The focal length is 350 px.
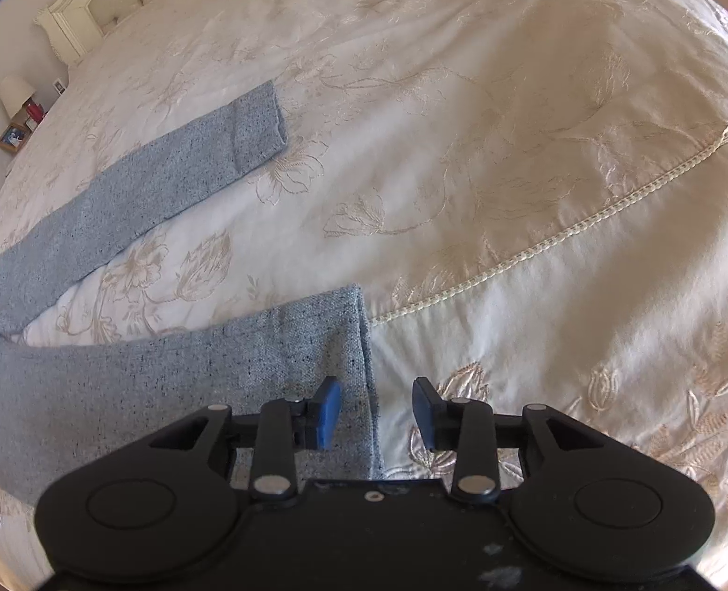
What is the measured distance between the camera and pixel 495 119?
0.24 m

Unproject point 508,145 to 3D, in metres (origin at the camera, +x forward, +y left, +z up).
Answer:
(0.231, -0.108, 0.115)

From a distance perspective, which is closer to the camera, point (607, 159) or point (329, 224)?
point (607, 159)

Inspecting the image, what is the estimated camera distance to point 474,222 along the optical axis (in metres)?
0.22

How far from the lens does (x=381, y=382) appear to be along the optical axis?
20.6 cm

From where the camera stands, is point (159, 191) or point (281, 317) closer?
point (281, 317)

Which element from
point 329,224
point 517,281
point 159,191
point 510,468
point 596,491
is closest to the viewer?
point 596,491

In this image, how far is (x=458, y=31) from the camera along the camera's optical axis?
30.6 cm

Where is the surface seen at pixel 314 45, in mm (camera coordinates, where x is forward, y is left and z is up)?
(397, 72, 353)

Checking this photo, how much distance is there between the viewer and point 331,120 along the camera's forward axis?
0.31 meters

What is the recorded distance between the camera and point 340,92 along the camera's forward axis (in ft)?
1.08

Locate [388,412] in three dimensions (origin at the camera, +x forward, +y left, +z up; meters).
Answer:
(0.198, -0.015, -0.069)

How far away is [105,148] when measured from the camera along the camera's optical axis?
1.416 ft

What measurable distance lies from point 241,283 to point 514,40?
13.63 inches

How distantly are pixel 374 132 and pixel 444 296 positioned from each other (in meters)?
0.17

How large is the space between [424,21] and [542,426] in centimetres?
47.8

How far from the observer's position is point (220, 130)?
35.1 centimetres

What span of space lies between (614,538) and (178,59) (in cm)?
84.6

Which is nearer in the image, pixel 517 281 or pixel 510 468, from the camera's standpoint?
pixel 510 468

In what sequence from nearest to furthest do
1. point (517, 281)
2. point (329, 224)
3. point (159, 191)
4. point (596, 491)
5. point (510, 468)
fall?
point (596, 491)
point (510, 468)
point (517, 281)
point (329, 224)
point (159, 191)

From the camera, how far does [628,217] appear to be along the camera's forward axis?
6.39 inches

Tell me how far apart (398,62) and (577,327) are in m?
0.33

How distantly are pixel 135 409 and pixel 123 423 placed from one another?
0.02m
